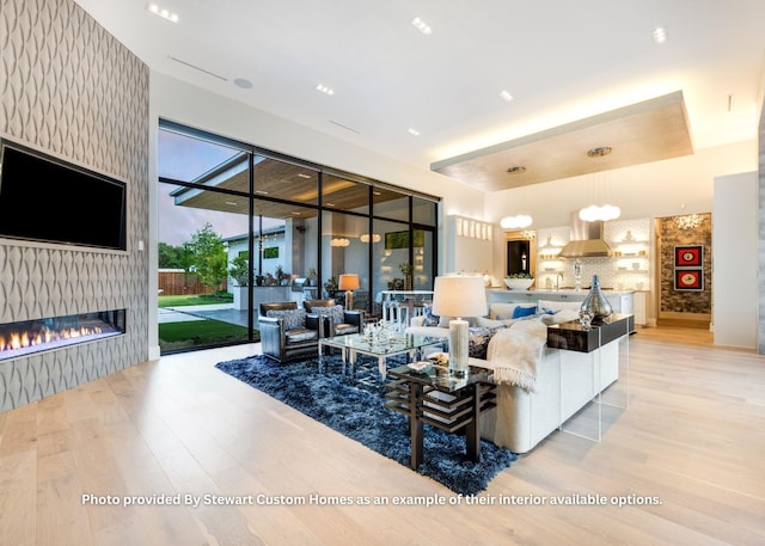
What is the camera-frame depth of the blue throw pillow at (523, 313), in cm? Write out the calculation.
Edge pixels: (512, 312), (536, 312)
Actual size parallel to the image plane ~ 34.4 cm
Apparent size = 536 - 512 = 24 px
Focal length ~ 350 px
Depth = focal length * actual size / apparent size = 350 * 34.4 / 24 = 501.7 cm
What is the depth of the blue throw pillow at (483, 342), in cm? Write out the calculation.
Edge pixels: (471, 327), (503, 327)
Actual size parallel to the image plane ~ 25.2 cm
Apparent size = 503 - 471 = 32 px
Depth = focal length * actual size / apparent size = 350 * 25.2 / 32 = 275.6 cm
